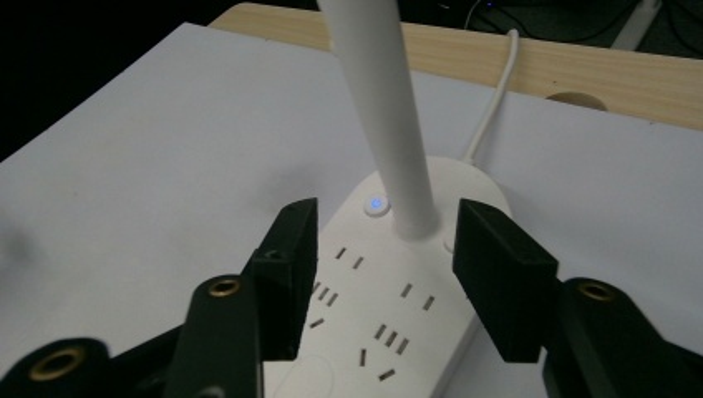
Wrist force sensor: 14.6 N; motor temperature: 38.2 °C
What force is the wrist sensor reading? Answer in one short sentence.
The wrist force sensor reads 14.6 N.

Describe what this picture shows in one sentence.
A black two-fingered gripper reaches toward a white power strip with sockets, a lit blue button and an upright white post, sitting on a white surface with a cable running off behind it.

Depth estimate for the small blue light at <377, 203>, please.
8.4 in.

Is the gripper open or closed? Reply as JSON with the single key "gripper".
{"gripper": "open"}

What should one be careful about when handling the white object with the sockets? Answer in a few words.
Keep the sockets dry.

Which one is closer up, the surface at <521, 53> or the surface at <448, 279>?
The surface at <448, 279>.

